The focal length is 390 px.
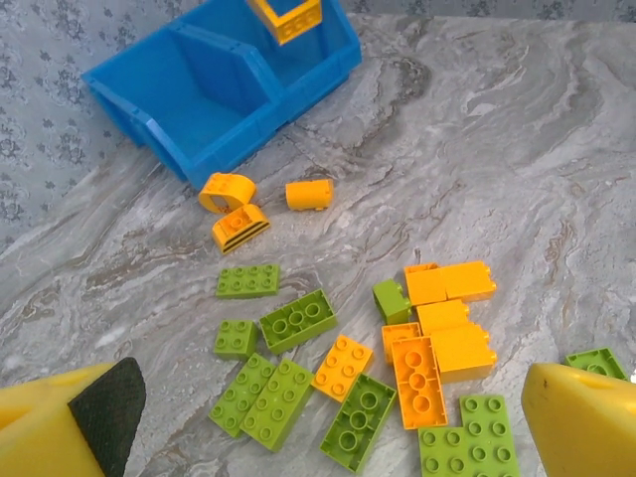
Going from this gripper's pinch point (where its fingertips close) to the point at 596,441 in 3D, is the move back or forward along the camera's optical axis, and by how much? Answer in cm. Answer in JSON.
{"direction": "back", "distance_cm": 2.5}

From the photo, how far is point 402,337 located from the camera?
32.6 centimetres

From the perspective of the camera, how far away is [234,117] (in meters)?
0.585

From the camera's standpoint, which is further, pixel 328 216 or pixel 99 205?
pixel 99 205

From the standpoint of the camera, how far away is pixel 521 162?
426 millimetres

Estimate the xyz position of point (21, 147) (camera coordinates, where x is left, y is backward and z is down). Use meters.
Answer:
(0.405, -0.518, -0.123)

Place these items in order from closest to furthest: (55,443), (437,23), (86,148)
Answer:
(55,443)
(86,148)
(437,23)

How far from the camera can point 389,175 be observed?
17.90 inches

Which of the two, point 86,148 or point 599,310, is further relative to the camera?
point 86,148

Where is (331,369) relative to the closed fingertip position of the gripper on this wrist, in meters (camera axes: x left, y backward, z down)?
(-0.006, -0.221, 0.070)

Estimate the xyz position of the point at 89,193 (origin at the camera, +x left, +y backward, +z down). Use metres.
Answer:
(0.334, -0.554, -0.066)

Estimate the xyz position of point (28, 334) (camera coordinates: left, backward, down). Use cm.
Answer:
(32.4, -42.5, 10.5)

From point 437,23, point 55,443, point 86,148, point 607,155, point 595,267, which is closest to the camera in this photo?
point 55,443

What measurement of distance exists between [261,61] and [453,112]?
249 mm

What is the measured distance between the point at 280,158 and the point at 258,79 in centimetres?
10.0

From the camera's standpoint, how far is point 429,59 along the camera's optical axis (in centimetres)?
57.8

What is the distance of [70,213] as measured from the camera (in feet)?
1.763

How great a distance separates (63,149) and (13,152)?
6.3 centimetres

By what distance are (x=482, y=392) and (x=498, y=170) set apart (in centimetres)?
24.1

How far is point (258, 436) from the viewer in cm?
29.5

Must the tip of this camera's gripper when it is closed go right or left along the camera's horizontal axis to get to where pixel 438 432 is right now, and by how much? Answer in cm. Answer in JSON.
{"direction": "right", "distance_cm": 8.0}

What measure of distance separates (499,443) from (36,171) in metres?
0.638

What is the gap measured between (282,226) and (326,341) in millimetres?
149

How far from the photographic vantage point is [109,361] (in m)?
0.383

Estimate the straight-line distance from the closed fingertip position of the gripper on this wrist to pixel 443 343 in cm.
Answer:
22.9

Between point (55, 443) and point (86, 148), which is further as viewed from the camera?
point (86, 148)

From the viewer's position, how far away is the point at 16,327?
0.434 meters
